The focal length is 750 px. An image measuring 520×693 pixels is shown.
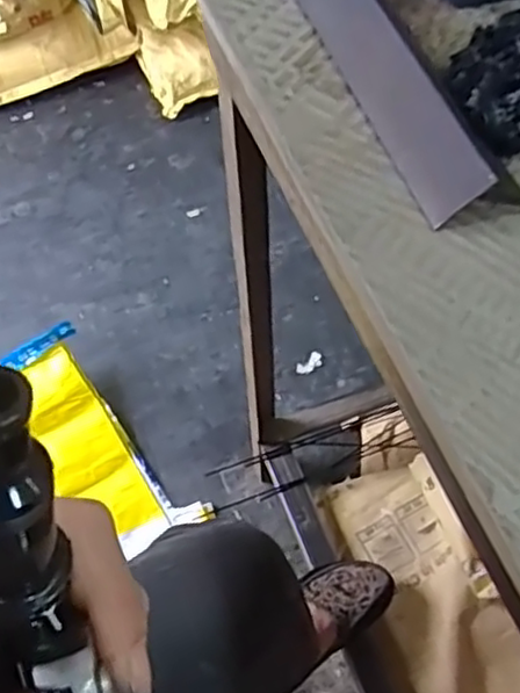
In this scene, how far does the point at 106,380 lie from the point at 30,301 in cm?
22.5

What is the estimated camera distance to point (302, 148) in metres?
0.374

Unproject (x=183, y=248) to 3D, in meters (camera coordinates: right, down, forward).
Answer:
(-0.138, -0.177, 1.361)

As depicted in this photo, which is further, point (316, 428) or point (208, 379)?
point (208, 379)

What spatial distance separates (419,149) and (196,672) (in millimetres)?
306

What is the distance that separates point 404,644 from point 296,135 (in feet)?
2.333

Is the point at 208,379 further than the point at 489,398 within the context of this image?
Yes

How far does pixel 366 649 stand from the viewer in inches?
34.43

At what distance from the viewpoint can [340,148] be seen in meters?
0.375

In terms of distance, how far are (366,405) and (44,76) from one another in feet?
3.484

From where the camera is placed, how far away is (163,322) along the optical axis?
4.273ft

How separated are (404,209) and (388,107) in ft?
0.205

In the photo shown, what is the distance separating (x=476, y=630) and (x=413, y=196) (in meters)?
0.684

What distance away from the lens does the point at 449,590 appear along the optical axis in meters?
0.908

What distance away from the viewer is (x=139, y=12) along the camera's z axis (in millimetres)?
1669

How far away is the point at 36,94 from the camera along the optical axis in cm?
163.9

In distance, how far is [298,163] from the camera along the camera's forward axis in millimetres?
368

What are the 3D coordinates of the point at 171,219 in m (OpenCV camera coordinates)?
(-0.170, -0.243, 1.442)

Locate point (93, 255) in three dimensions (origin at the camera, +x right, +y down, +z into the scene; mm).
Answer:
(-312, -170, 1410)

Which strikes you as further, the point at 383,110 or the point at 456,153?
the point at 383,110

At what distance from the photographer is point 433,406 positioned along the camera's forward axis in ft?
0.982

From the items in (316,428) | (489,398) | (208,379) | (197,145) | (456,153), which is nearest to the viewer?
(489,398)

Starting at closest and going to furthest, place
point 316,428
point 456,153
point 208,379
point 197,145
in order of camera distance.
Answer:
point 456,153 → point 316,428 → point 208,379 → point 197,145
